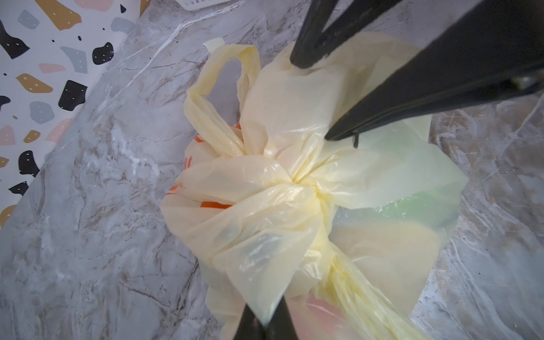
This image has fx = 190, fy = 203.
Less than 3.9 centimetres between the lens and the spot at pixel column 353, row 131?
Nope
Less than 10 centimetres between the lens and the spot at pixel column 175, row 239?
Nope
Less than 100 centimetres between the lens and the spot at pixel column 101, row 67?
Yep
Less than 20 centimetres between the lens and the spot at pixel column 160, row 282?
Nope
